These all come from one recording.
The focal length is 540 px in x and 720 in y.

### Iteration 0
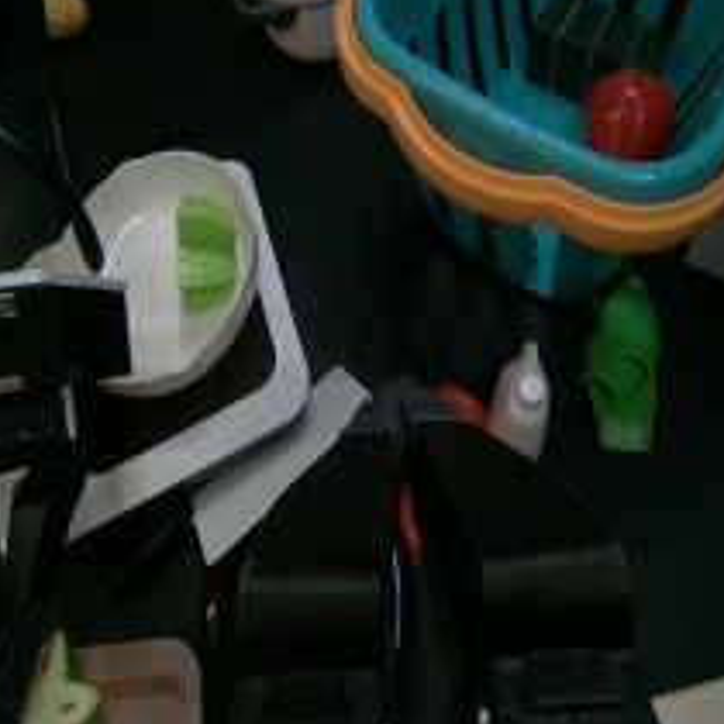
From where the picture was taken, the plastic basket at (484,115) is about 21.8 cm away.
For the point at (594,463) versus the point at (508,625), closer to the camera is the point at (508,625).
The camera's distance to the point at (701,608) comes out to 25.2 cm.

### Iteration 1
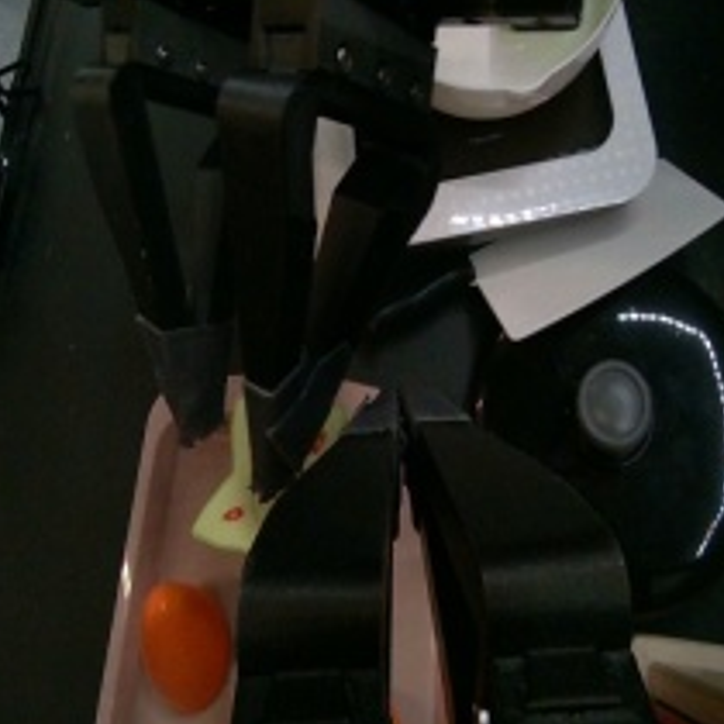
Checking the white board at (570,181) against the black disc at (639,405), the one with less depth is the black disc.
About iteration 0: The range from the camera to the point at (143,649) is 27.1 cm.
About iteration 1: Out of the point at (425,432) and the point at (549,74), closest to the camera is the point at (425,432).
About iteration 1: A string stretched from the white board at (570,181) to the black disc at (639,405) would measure 7.6 cm.
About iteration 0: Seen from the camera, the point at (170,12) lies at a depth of 48.6 cm.
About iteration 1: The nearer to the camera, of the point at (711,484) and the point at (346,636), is the point at (346,636).
